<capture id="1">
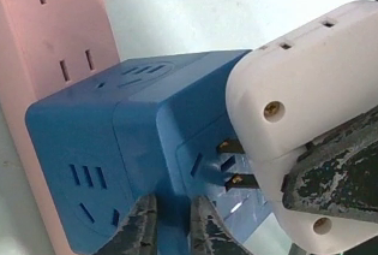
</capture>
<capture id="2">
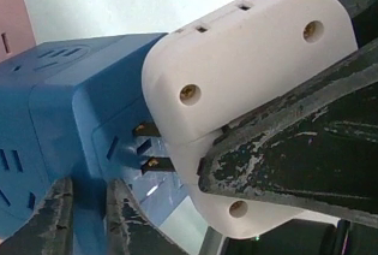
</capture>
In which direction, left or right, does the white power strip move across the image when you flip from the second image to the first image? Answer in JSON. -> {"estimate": "right"}
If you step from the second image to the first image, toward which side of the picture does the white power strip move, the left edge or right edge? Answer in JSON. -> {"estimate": "right edge"}
